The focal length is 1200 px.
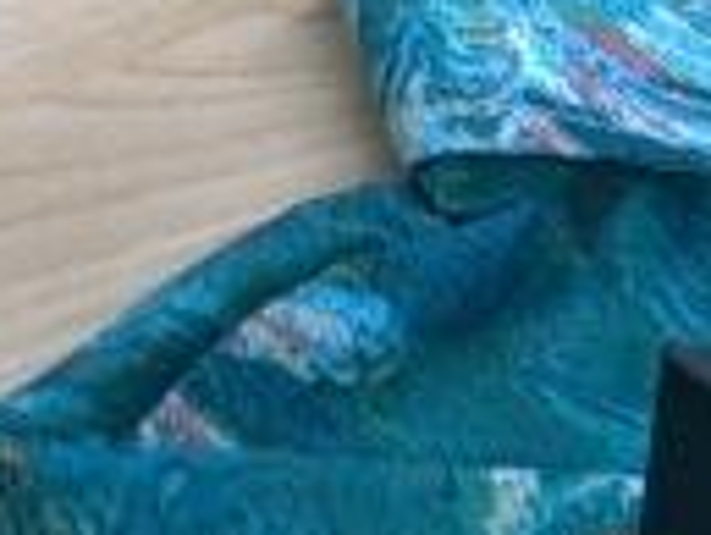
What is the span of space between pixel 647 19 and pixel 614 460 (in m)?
0.063

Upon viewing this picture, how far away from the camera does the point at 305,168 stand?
0.160 m

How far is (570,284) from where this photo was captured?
0.476 feet

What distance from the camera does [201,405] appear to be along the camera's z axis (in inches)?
4.70

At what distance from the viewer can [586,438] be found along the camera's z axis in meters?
0.132

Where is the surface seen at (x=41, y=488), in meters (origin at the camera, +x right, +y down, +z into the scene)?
(-0.028, 0.019, 0.102)

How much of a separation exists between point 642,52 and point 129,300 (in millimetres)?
71

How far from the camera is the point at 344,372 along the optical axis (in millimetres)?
127

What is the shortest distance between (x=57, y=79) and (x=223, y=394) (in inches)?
2.43

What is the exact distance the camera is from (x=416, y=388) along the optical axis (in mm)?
130

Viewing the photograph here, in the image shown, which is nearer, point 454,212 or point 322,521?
point 322,521

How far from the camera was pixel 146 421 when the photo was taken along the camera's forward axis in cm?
11.7

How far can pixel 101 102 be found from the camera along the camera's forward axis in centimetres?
16.0

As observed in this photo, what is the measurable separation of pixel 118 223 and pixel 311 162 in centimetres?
2.8

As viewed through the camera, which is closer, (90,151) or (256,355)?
(256,355)

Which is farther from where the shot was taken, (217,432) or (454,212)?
(454,212)

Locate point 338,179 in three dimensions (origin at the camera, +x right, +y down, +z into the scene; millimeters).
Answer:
(-3, -11, 160)

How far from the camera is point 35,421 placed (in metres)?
0.111

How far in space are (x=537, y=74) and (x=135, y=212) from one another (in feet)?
0.168

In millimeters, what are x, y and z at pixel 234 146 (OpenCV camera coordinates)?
(-17, -16, 160)
